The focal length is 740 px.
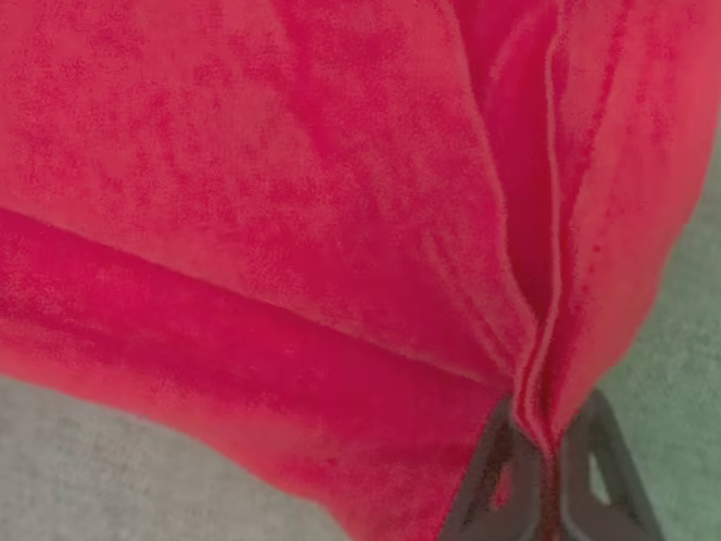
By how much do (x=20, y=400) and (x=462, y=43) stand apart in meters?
0.094

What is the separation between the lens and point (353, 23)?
0.107m

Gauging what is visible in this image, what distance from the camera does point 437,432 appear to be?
0.108 m

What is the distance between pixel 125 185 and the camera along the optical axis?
121 mm

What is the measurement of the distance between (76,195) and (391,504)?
0.219 ft

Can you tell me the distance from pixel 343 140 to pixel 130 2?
37 millimetres

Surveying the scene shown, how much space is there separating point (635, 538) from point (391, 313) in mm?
51

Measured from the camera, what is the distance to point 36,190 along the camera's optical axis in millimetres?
125

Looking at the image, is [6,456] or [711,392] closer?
[711,392]

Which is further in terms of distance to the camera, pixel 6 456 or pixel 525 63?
pixel 6 456

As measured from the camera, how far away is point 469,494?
0.081m

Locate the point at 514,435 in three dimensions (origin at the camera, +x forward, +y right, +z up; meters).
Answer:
(0.093, 0.020, -0.021)

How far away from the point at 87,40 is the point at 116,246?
0.100ft

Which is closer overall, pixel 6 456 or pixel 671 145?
pixel 671 145

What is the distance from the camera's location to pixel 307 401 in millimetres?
114

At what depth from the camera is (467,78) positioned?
0.101 meters

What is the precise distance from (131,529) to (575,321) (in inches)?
3.33

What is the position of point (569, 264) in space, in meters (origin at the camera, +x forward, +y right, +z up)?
(0.097, 0.028, 0.001)

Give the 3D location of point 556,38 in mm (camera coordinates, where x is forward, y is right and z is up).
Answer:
(96, 26, 31)

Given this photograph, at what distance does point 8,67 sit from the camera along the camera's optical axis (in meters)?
0.124

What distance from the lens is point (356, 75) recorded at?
10.7 cm
